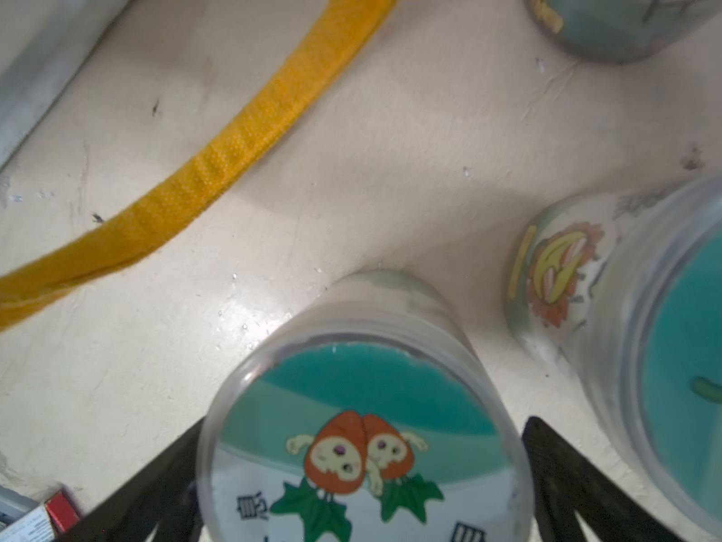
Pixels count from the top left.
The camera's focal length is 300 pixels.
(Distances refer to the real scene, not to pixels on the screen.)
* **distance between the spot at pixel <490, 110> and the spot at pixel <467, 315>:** 9 centimetres
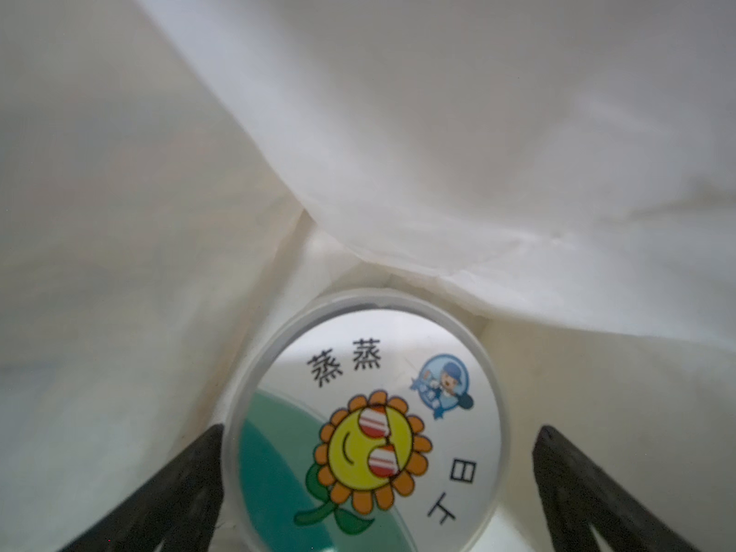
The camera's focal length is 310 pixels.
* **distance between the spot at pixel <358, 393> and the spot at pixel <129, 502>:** 5 centimetres
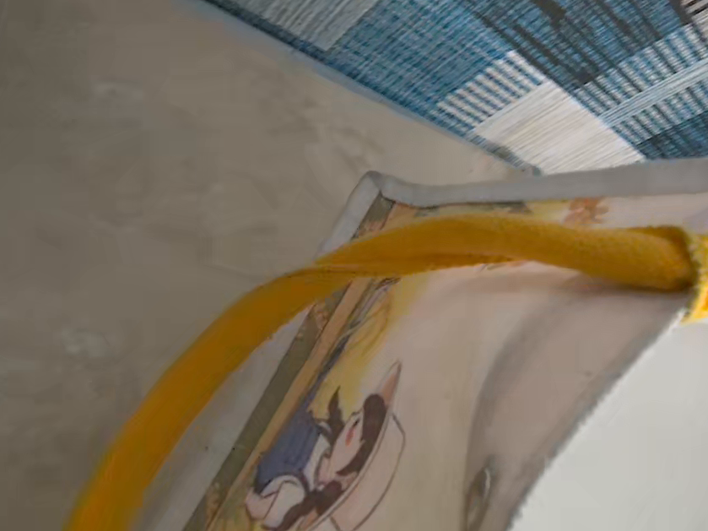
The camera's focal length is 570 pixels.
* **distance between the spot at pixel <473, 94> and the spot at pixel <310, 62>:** 19 centimetres
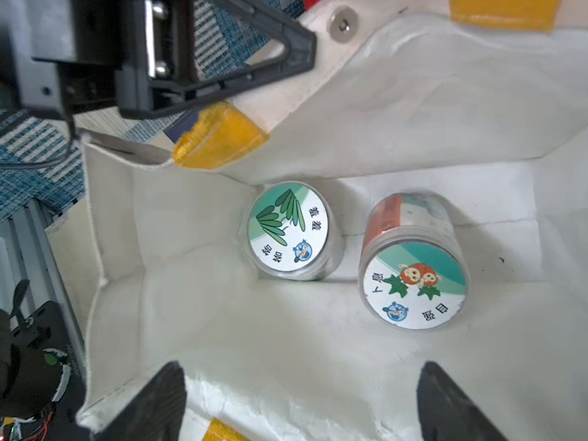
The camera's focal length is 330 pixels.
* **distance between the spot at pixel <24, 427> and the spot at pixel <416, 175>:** 48 centimetres
